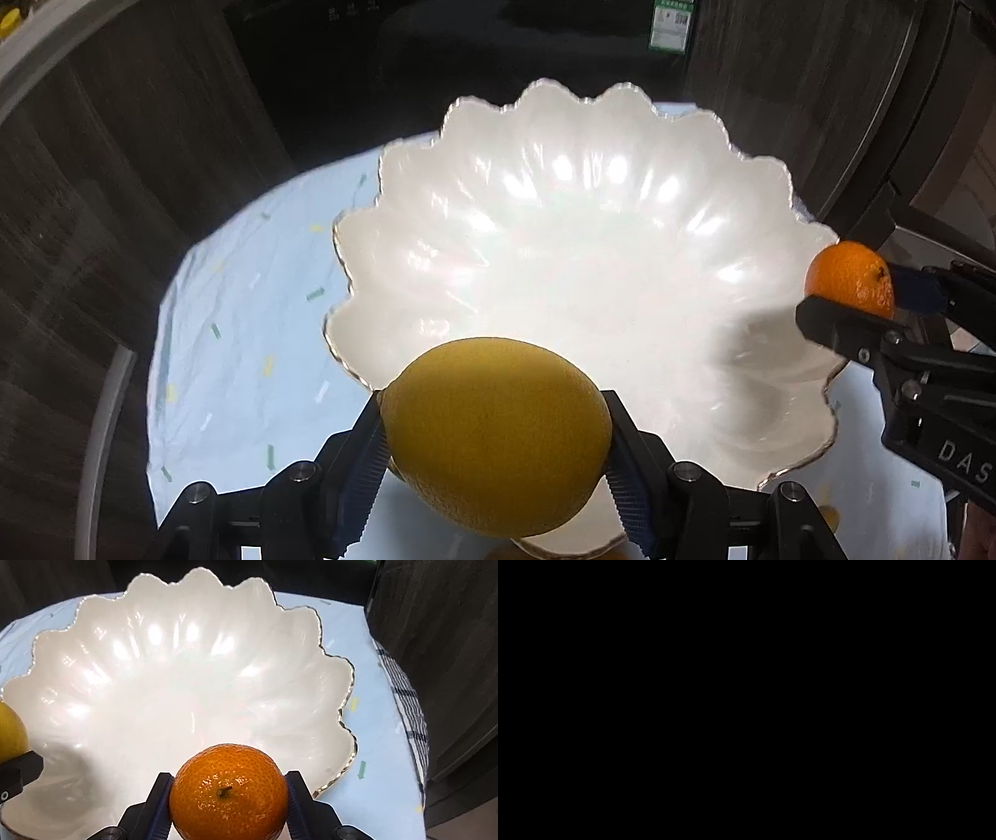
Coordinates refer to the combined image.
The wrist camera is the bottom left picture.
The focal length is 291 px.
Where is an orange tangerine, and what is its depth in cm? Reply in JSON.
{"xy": [230, 802], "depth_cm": 9.1}
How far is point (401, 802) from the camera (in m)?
0.19
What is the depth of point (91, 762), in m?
0.23
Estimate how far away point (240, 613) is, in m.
0.26
